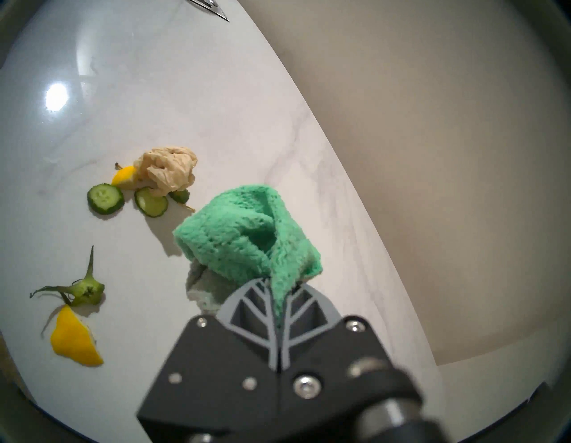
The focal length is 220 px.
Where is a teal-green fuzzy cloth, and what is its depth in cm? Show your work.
Location: (241, 235)
Opposite edges: (225, 278), (285, 204)
Apparent size = √((285 - 225)² + (278 - 204)²) = 95 px
True size ≈ 4.8 cm
Depth = focal length · true size / apparent size = 220 · 4.8 / 95 = 11.1 cm
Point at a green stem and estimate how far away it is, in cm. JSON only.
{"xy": [83, 290], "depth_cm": 11.6}
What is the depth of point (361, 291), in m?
0.44
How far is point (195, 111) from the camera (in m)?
0.29
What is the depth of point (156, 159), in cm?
17.3
